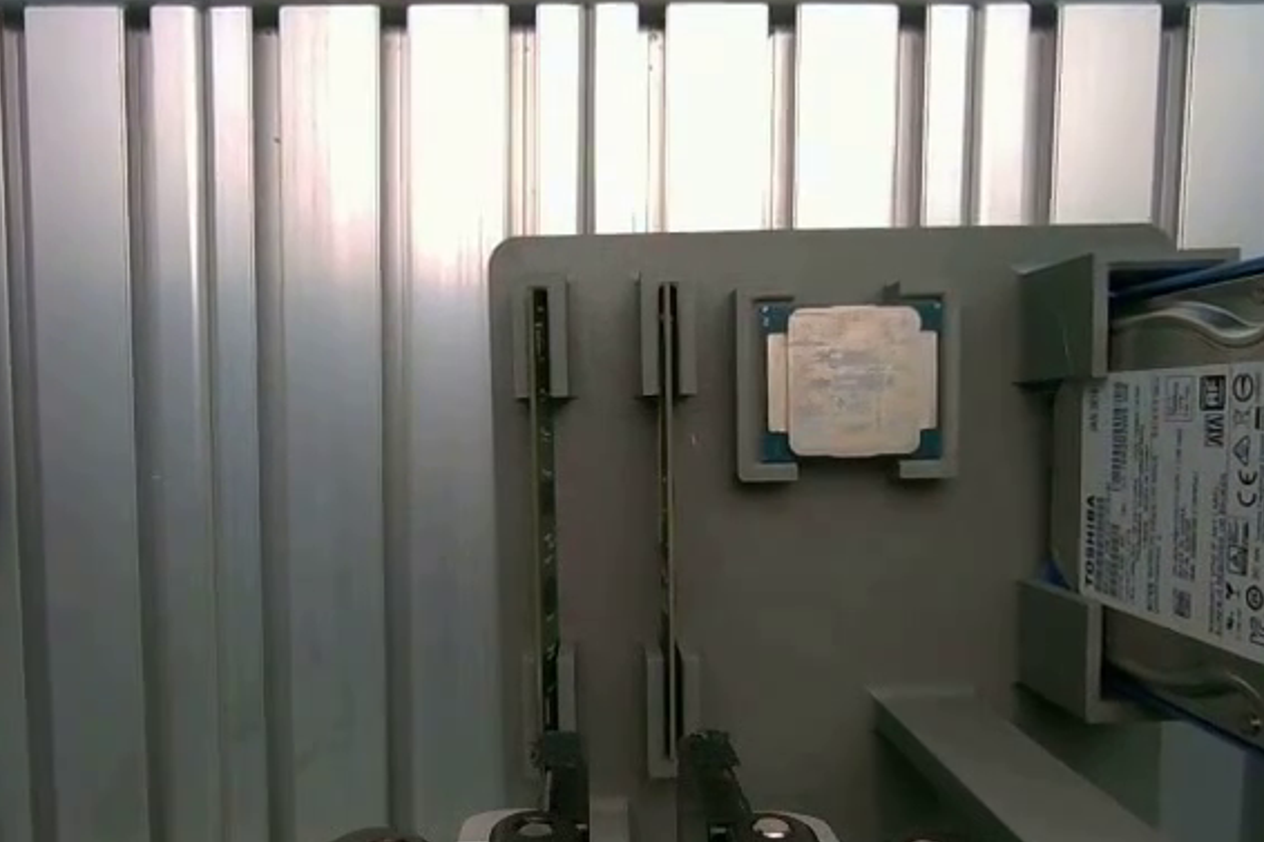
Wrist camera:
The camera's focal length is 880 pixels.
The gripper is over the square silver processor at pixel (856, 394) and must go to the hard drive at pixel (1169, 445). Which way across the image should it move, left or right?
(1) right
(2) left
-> (1) right
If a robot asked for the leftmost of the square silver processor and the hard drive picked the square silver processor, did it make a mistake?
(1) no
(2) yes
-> (1) no
